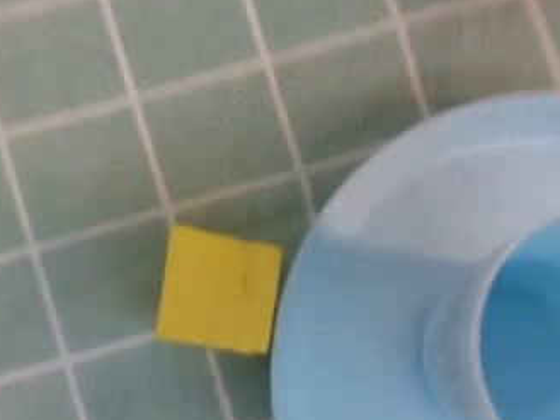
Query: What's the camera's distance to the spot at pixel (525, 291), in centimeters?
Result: 37.5
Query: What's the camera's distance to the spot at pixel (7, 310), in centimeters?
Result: 36.9
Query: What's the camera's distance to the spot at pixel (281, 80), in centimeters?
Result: 39.4
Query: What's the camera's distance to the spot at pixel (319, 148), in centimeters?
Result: 39.2
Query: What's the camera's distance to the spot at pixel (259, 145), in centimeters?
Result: 39.0
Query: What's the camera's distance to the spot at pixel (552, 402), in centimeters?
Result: 36.9
